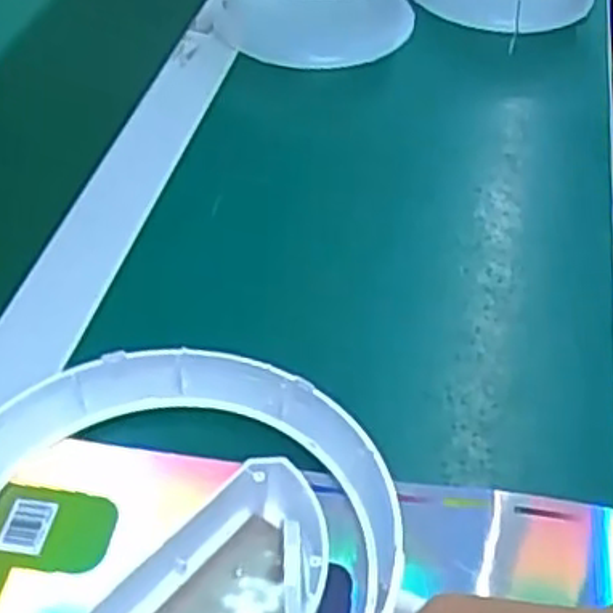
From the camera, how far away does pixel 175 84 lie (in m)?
0.615

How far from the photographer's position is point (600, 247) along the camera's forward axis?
1.621ft

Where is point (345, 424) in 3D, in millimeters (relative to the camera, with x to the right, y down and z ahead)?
(16, 46, 366)

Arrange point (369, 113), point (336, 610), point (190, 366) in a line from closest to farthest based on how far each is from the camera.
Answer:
point (336, 610), point (190, 366), point (369, 113)

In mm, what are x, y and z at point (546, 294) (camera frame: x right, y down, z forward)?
(121, -6, 464)

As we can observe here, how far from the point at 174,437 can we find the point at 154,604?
3.11 inches

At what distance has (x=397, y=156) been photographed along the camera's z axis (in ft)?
1.866

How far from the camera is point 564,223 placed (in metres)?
0.510

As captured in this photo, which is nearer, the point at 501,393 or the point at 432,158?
the point at 501,393

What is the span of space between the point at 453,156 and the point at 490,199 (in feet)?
0.168

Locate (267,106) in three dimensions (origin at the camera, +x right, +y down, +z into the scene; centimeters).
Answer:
(-2.5, -13.1, 61.2)

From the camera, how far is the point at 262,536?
0.357 m

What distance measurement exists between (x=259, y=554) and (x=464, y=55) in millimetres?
420

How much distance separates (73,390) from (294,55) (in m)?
0.315

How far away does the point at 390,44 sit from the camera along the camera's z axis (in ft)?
2.040

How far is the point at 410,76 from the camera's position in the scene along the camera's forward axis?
620 mm

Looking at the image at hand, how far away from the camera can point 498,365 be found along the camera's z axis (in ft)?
1.403

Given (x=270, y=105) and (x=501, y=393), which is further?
(x=270, y=105)

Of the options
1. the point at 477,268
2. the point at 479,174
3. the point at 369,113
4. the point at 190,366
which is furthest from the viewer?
the point at 369,113

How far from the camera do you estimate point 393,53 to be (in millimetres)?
624

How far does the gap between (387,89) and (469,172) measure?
0.365 feet

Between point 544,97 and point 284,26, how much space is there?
17.9 cm
